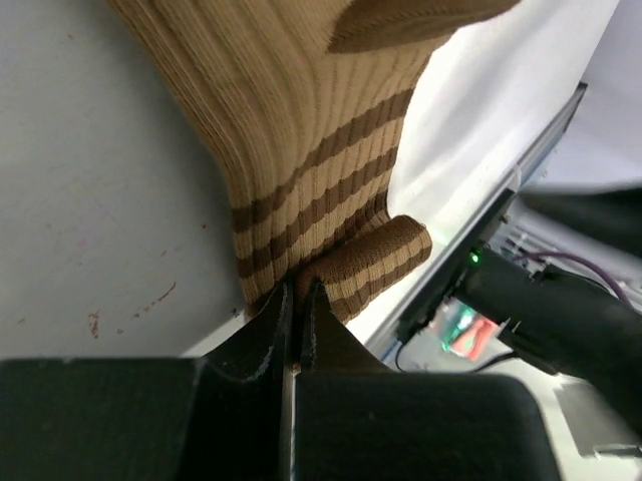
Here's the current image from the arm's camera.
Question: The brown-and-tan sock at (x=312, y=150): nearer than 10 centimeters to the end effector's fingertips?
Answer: yes

